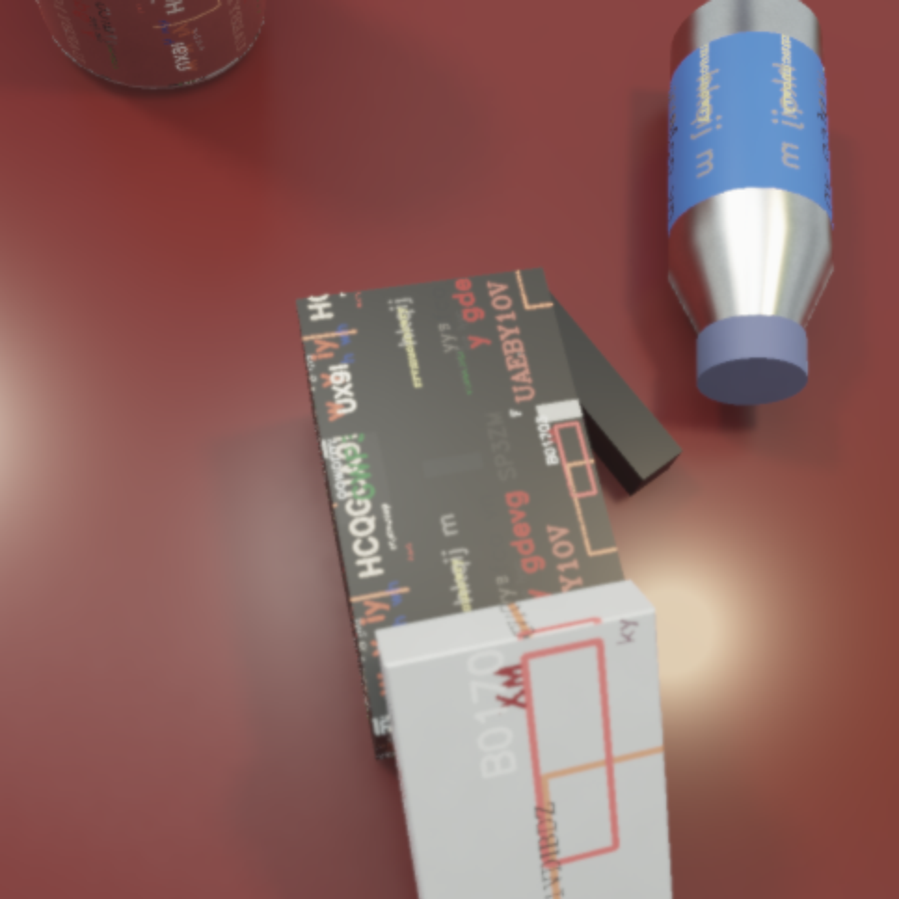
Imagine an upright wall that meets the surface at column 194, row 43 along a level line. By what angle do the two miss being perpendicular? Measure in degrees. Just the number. 90
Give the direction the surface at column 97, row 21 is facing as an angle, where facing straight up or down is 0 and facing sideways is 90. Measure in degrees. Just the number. 90
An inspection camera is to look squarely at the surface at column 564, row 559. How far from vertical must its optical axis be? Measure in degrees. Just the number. 0
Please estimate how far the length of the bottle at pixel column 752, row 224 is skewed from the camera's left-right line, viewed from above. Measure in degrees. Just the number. 85
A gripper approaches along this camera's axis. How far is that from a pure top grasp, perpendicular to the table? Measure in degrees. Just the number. 22
